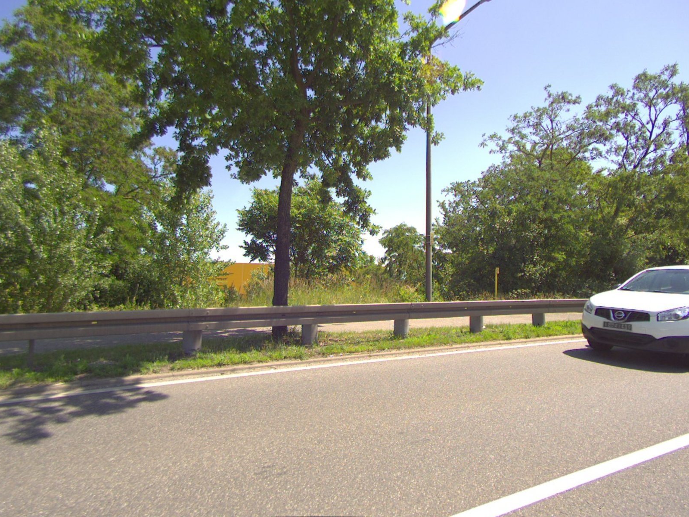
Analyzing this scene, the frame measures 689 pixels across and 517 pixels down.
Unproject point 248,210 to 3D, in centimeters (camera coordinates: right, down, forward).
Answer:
(-427, -207, 1867)

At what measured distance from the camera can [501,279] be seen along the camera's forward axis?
16.2m

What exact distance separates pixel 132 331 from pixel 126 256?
10556 mm

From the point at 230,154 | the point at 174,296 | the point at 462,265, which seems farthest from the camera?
the point at 462,265

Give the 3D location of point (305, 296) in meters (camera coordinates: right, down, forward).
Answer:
(-1.30, 1.20, 13.88)

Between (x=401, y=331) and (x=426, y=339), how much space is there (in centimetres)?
63

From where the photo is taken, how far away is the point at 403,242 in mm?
33963

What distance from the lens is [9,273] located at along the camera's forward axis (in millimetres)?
10337

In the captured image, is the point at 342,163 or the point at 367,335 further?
the point at 342,163

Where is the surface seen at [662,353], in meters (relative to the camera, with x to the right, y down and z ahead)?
(5.45, 1.57, 7.56)

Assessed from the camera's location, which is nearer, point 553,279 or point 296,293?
point 296,293

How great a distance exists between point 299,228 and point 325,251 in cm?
329

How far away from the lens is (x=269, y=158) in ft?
24.5

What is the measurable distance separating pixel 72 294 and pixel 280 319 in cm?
743

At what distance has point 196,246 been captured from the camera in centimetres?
1369

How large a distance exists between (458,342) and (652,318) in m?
3.02

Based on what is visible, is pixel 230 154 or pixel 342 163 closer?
pixel 230 154

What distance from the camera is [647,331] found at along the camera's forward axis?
721cm

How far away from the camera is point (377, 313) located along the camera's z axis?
761 cm

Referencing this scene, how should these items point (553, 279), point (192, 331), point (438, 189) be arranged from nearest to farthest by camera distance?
point (192, 331), point (553, 279), point (438, 189)

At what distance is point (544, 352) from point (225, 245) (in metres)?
10.4

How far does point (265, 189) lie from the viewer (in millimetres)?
17396

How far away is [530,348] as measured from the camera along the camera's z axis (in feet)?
25.4
